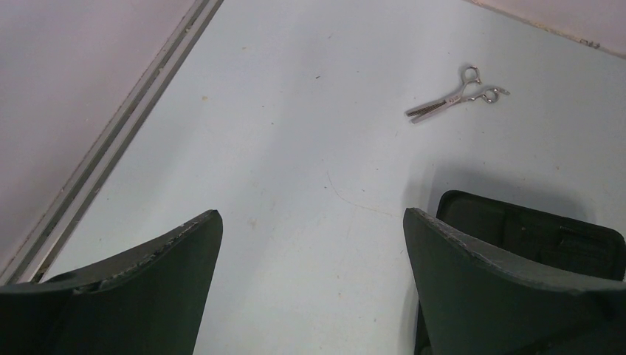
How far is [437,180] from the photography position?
40.1cm

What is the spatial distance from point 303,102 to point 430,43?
0.748ft

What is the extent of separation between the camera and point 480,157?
42.1 centimetres

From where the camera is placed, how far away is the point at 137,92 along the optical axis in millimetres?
425

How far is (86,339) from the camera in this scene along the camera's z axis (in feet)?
0.205

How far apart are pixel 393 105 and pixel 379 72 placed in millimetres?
55

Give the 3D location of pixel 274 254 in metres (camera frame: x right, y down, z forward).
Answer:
(-0.045, 0.084, 0.347)

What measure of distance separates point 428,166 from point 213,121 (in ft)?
0.909

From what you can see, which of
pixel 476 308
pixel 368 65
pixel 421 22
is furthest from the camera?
pixel 421 22

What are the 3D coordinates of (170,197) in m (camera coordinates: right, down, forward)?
(-0.163, 0.022, 0.355)

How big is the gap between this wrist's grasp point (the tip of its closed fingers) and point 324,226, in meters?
0.219

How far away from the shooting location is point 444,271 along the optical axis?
4.05 inches

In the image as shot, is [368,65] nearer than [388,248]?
No

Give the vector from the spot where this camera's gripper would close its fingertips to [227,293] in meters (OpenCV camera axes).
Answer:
(-0.089, 0.101, 0.178)

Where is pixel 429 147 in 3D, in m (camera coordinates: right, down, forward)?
(0.150, -0.040, 0.416)

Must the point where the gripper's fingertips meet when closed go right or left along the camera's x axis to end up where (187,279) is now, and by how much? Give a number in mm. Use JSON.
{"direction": "left", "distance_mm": 43}

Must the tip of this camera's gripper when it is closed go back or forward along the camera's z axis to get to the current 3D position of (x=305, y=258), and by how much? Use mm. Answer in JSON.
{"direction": "forward", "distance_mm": 200}

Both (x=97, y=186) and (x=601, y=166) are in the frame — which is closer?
(x=97, y=186)

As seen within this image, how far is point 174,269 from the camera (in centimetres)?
10.0

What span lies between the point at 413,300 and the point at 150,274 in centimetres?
32.1

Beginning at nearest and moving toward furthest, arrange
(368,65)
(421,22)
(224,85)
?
(224,85) → (368,65) → (421,22)

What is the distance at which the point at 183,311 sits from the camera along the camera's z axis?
0.106m

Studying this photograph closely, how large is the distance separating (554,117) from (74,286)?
1.881 ft

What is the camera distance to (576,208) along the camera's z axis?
1.349ft

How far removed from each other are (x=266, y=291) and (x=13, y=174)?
282mm

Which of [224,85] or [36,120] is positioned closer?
[36,120]

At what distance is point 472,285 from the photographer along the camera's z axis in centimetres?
8.5
